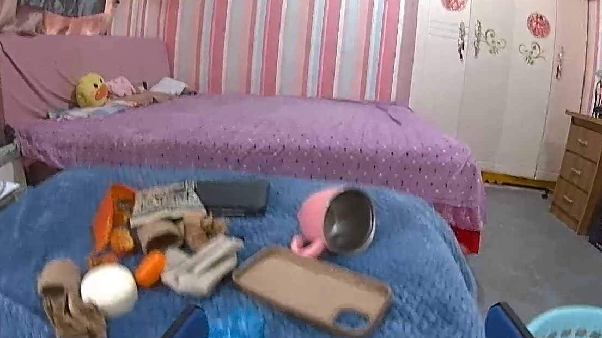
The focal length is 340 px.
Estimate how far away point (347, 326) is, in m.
0.28
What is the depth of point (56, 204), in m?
0.40
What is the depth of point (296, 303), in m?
0.30
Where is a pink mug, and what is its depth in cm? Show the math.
Location: (336, 219)
Endpoints: (299, 226), (374, 215)
Span in pixels = sqrt((374 - 299)^2 + (226 - 215)^2) = 76 px
Real span ≈ 9.2 cm
Distance from the camera = focal length * real span / span in pixels = 340 * 9.2 / 76 = 41.2 cm
